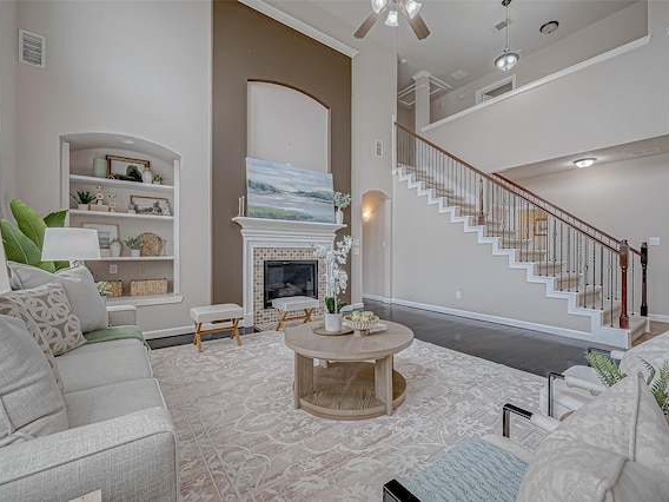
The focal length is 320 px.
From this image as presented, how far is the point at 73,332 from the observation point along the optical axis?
7.41 feet

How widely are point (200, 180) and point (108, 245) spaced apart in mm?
1470

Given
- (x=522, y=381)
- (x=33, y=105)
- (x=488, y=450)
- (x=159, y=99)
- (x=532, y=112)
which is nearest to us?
(x=488, y=450)

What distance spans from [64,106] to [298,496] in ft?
15.5

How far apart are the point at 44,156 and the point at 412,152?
6.60 metres

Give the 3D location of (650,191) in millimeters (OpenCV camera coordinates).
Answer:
(5479, -1030, 5217)

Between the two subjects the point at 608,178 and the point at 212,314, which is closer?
the point at 212,314

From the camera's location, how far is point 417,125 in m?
8.21

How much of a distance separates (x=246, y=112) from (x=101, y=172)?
216cm

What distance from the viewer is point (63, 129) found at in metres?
3.86

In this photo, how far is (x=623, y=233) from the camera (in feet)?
18.2

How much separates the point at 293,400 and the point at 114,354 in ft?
4.08

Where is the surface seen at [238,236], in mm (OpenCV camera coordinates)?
(-1451, -226, 4950)

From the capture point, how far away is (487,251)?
5.20 meters

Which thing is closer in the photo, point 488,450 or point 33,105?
point 488,450

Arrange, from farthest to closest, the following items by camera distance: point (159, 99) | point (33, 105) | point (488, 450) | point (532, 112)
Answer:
point (532, 112), point (159, 99), point (33, 105), point (488, 450)

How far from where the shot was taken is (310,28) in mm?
5663

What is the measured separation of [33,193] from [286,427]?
3.90 meters

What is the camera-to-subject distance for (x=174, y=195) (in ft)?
15.2

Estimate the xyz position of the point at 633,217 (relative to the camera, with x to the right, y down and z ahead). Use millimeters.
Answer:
(5357, -602, 5420)

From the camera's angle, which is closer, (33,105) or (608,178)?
(33,105)

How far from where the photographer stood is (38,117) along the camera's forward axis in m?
3.74

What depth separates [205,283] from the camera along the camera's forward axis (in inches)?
185
